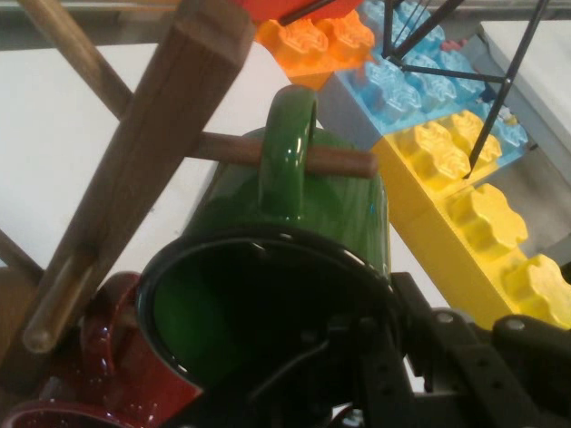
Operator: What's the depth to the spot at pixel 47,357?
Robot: Approximately 28.9 centimeters.
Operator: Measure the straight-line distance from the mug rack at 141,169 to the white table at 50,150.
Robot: Around 32.2 centimeters.
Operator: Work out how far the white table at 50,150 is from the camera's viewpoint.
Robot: 46.8 centimeters from the camera.
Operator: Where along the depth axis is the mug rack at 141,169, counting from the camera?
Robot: 18.5 centimeters from the camera.
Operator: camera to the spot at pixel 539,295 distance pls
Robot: Depth: 88.7 centimeters.
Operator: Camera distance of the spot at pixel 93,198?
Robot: That's 19.9 centimeters.
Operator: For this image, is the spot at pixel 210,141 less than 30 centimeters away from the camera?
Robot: yes
